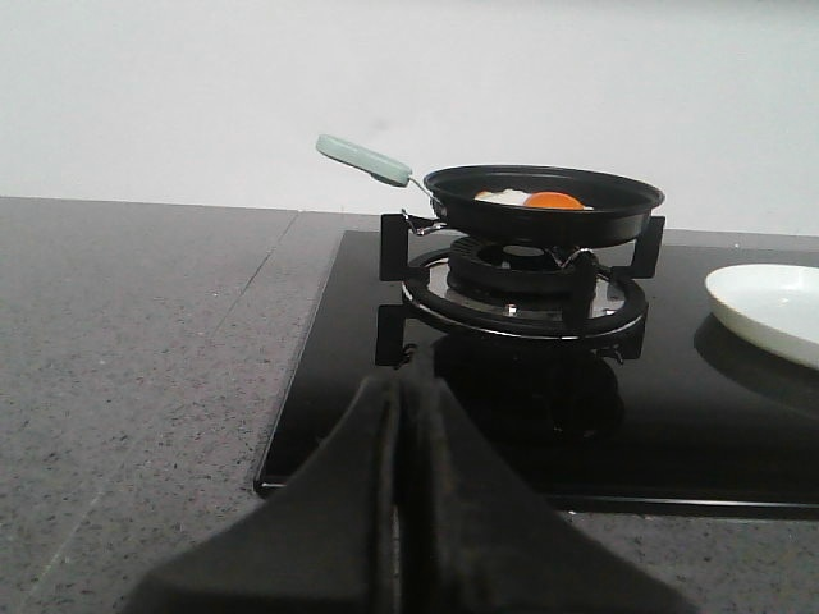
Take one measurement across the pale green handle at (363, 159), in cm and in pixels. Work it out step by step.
Actual size ≈ 6.5 cm
Edge pixels: (318, 138), (410, 181)
Size in pixels = √((410 - 318)² + (181 - 138)²) = 102 px
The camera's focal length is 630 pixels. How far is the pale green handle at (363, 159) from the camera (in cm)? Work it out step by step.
Depth = focal length × actual size / size in pixels = 630 × 6.5 / 102 = 40.1 cm
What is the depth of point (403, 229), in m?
0.440
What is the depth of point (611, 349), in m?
0.396
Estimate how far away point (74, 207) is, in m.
0.693
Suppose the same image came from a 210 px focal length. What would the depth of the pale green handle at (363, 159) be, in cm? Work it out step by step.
Depth = focal length × actual size / size in pixels = 210 × 6.5 / 102 = 13.4 cm
